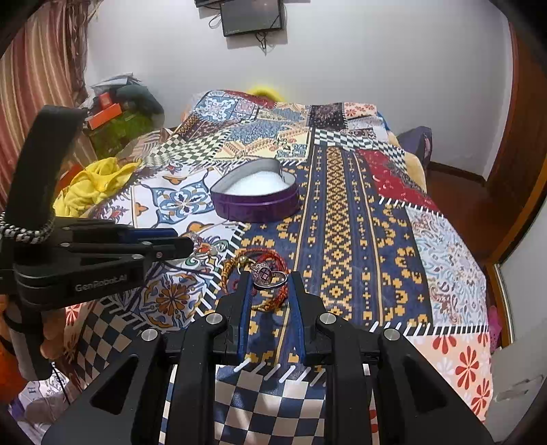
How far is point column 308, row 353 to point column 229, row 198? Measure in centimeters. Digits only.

18.4

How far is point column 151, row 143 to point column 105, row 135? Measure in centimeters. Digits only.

76.4

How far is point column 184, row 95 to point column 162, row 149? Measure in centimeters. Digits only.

127.6

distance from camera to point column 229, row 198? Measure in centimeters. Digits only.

22.4

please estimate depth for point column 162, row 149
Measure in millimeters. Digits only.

497

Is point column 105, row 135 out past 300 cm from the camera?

No.

